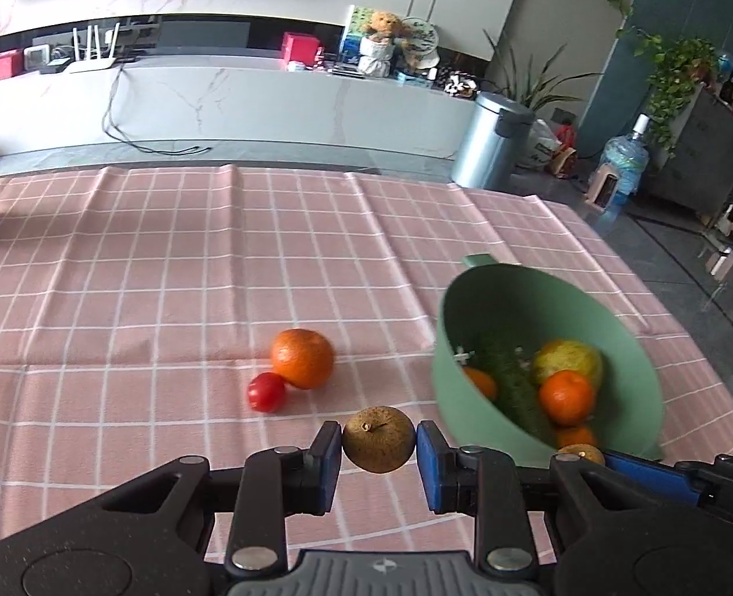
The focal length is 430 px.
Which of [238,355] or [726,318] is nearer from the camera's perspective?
[238,355]

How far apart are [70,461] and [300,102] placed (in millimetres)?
1617

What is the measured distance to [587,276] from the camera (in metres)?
0.56

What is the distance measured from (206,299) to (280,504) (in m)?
0.31

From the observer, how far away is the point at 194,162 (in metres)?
1.41

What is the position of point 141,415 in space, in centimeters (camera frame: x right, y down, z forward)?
(-15.6, 7.8, 26.3)

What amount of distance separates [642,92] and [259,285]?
9.430 feet

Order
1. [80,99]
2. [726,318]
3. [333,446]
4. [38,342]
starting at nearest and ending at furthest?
[333,446], [38,342], [80,99], [726,318]

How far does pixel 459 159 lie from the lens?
5.616 feet

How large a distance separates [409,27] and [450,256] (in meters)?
1.62

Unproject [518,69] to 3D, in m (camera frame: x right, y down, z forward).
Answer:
(0.748, -1.171, 1.885)

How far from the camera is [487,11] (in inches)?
66.49

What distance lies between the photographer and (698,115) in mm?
1984

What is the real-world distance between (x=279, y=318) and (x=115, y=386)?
0.484 feet

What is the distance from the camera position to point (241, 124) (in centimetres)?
156.5

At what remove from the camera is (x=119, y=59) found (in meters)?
1.32

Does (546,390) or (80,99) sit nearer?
(546,390)

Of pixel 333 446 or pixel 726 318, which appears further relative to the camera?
pixel 726 318

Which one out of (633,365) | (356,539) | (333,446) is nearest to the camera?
(333,446)

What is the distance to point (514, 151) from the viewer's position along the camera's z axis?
5.232ft

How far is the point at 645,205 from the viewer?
252.0 centimetres

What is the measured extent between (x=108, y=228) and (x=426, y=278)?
0.35 meters

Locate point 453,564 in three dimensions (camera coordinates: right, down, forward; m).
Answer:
(0.013, 0.040, 0.056)
